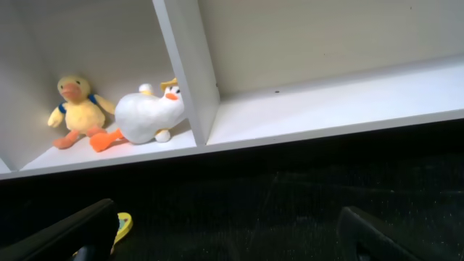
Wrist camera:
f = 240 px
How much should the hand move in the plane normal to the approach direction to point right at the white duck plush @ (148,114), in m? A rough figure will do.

left by 0.12 metres, down by 0.06 metres

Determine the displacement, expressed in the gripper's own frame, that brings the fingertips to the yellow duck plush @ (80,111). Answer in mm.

left by 276 millimetres, down by 93 millimetres, forward by 313 millimetres

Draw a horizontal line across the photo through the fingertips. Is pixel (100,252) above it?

no

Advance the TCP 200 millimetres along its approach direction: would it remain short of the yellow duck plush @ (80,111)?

yes

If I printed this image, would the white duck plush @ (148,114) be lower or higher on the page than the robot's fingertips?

higher

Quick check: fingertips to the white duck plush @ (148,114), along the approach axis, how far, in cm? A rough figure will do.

~23 centimetres

